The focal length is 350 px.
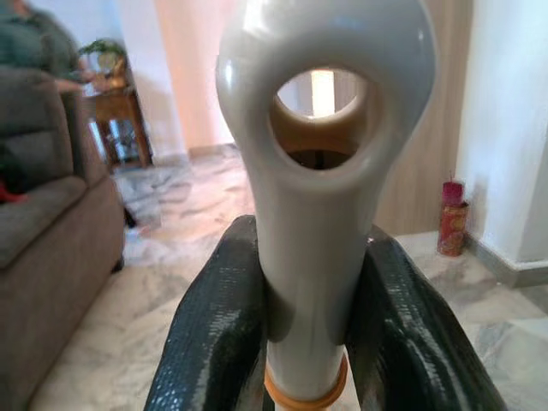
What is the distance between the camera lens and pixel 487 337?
3.428ft

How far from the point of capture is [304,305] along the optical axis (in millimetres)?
69

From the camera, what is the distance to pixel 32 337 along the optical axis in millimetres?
934

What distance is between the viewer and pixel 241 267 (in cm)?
6.8

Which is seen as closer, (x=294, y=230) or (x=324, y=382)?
(x=294, y=230)

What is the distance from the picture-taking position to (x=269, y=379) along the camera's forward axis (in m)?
0.094

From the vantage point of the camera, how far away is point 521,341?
40.29 inches

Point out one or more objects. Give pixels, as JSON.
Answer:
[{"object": "small wooden side table", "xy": [121, 115]}]

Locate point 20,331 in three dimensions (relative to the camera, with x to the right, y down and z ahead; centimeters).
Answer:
(-65.5, 33.5, 89.8)

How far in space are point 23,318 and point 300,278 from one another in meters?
1.111

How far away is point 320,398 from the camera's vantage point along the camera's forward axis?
10.0cm

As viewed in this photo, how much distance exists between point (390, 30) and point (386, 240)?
44 mm

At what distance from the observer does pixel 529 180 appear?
3.546 feet

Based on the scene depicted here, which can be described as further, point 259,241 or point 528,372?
point 528,372

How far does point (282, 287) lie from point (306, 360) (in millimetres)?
26

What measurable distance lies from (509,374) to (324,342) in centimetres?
115.2

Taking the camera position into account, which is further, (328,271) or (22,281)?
(22,281)

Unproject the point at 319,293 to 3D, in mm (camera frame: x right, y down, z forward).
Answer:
(8, 17, 67)
